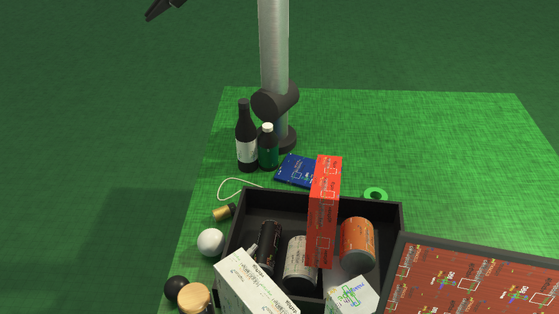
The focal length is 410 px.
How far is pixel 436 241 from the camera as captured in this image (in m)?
0.438

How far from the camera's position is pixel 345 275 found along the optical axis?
2.891 feet

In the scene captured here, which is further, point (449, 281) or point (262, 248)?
point (262, 248)

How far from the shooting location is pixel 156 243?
1891 millimetres

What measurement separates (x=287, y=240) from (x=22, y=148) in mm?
2085

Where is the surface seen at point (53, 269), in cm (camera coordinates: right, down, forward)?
(-98.2, 48.9, 179.1)

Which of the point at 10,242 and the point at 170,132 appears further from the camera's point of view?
the point at 170,132

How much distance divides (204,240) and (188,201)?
1.177 meters

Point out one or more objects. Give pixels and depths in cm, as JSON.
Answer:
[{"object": "bottle", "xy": [246, 139], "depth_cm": 112.6}, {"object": "jar", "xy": [194, 299], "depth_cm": 77.2}, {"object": "battery", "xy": [223, 212], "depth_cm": 105.5}]

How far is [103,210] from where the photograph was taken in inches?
80.53

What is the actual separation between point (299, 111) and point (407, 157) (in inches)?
15.92

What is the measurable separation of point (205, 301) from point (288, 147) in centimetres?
59.9

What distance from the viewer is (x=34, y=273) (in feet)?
5.823

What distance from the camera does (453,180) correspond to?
3.876 ft

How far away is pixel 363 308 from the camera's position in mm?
673

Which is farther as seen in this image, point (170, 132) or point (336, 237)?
point (170, 132)

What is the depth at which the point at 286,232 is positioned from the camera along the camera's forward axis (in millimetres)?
1038

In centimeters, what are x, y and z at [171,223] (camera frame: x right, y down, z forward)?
(-51.9, 32.2, 198.0)
